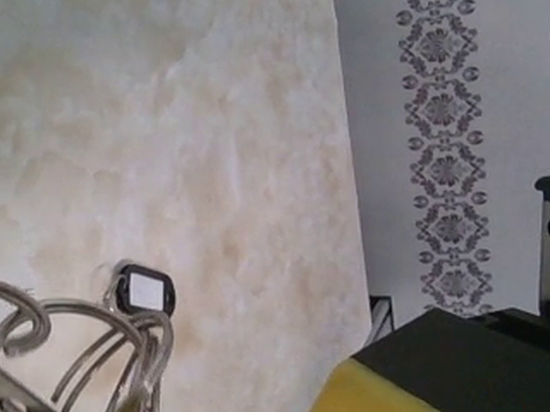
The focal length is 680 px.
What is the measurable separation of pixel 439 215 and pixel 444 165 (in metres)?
0.051

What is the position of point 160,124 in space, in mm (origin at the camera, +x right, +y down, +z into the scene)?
(-55, -39, 324)

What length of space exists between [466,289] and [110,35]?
0.518 m

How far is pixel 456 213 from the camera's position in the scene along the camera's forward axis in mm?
689

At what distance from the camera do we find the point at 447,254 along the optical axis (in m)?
0.702

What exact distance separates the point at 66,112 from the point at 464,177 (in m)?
0.495

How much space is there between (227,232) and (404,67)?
1.164ft

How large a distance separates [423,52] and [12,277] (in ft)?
1.706

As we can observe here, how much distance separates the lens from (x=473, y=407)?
4.18 inches

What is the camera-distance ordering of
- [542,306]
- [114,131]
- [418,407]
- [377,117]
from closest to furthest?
1. [418,407]
2. [542,306]
3. [114,131]
4. [377,117]

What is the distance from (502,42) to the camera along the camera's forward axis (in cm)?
63.6

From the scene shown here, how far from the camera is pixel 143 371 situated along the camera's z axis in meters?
0.292

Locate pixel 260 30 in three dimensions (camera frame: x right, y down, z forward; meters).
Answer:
(-0.010, -0.112, 0.444)

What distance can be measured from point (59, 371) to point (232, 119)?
0.200 m

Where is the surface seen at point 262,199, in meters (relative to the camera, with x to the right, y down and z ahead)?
(-0.009, -0.003, 0.432)

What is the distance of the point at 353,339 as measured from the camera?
1.985ft

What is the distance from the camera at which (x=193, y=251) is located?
1.132 ft

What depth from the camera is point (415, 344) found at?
132 millimetres

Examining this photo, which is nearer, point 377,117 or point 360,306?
point 360,306

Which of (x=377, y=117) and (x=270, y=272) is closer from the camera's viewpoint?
(x=270, y=272)

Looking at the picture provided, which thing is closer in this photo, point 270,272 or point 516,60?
point 270,272

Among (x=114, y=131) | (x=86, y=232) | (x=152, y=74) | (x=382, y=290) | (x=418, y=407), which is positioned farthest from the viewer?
(x=382, y=290)

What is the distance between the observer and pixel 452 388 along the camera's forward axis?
11.3 cm
